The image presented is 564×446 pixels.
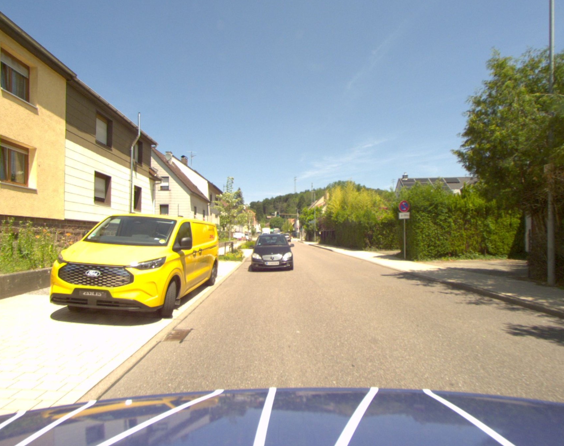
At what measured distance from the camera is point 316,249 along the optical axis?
29.3m

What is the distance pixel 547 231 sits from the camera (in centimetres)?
802

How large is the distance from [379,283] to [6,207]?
1188 cm

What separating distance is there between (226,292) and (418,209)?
10509mm

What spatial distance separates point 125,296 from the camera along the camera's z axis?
454cm

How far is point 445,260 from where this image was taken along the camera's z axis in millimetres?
14424

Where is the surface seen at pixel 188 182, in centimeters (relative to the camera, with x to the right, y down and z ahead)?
(-1066, -456, 3398)

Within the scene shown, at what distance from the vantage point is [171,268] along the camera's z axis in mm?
5428

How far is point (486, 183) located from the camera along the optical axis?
8303 millimetres

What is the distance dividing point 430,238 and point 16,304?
1511 cm

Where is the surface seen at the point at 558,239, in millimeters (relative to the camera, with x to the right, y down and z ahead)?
(6609, 416, 7403)

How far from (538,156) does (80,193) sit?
1561 cm

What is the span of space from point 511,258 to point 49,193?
774 inches

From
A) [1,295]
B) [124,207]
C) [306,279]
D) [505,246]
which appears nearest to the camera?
[1,295]

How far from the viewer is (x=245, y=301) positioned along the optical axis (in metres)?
7.50

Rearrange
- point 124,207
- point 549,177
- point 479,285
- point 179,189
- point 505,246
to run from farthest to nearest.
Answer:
1. point 179,189
2. point 124,207
3. point 505,246
4. point 479,285
5. point 549,177

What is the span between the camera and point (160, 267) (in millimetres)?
5186

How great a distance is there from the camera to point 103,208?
1426 cm

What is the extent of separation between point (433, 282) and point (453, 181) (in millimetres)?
33117

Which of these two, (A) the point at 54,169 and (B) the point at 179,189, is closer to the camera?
(A) the point at 54,169

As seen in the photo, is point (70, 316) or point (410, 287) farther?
point (410, 287)

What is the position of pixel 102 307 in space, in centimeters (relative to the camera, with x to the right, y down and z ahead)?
(-282, 132, 455)

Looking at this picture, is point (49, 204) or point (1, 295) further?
point (49, 204)
